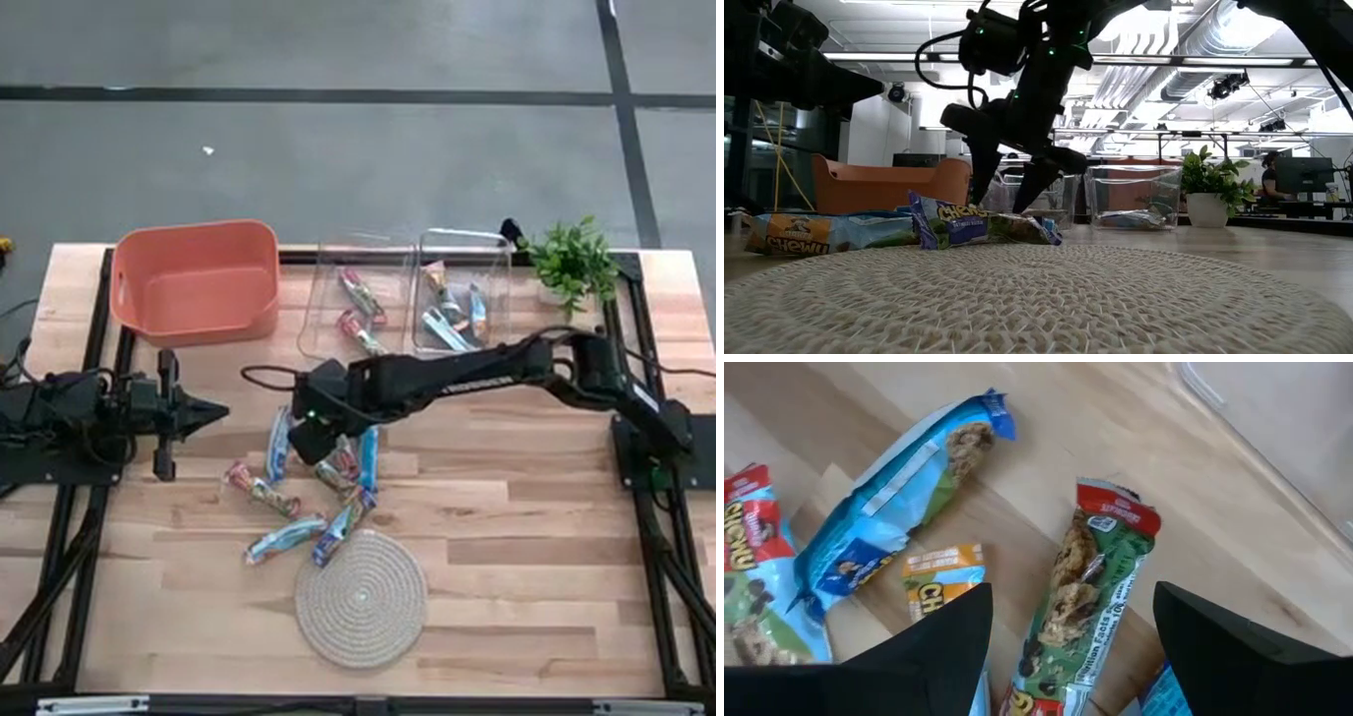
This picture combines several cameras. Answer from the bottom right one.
how far forward along the tool axis is the red-and-green bar seen at <1079, 598> relative to the finger tips
Roughly is fine. Answer in a sentence.
Answer:
Projected onto the approach axis, the distance from the fingertips to the red-and-green bar seen at <1079, 598> comes to 0.01 m.
